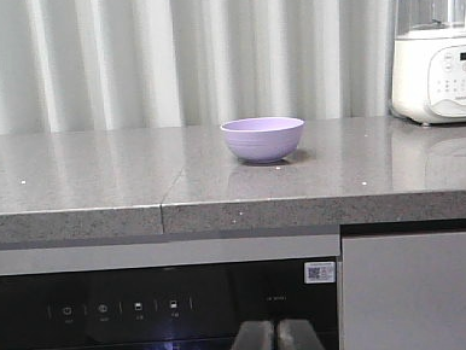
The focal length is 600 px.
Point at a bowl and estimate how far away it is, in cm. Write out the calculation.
Pixel: (260, 140)
Endpoints: (226, 140), (298, 140)
Apparent size = 298 − 226 = 72 px
Real size ≈ 11.1 cm
Distance = focal length × real size / apparent size = 600 × 11.1 / 72 = 92.5 cm
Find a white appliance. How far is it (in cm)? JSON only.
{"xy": [450, 38], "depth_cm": 110.7}
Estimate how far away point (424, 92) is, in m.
1.137
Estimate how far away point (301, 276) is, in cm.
79.1
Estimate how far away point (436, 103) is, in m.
1.130
